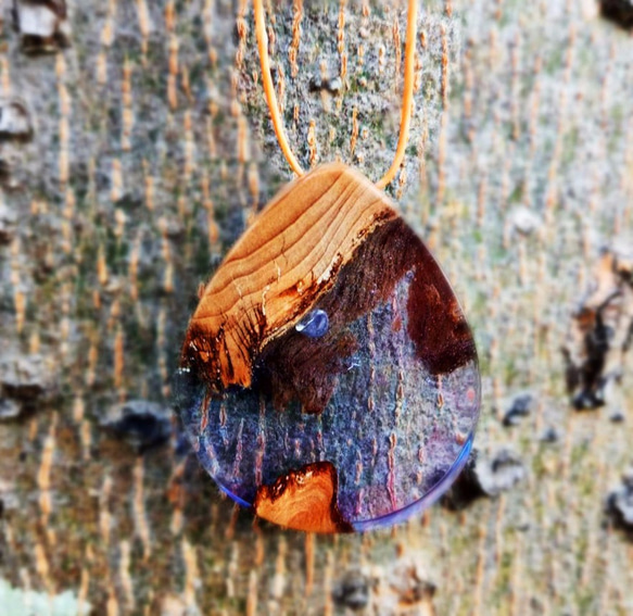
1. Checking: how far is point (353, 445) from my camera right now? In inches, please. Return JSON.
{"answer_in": 4.2}
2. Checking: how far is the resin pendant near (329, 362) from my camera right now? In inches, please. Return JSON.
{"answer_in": 4.2}
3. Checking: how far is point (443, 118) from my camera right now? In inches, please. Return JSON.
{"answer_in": 4.5}
